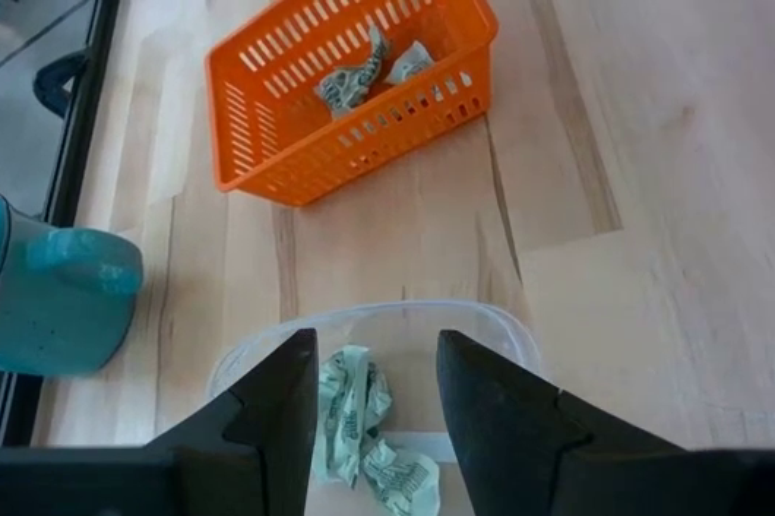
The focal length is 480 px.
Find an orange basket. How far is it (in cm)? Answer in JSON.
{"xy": [291, 154], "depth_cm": 23.1}
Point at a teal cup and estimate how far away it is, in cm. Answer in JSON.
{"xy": [28, 285], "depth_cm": 27.1}
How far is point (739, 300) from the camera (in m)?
0.17
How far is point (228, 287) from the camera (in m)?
0.30
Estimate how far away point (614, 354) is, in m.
0.18
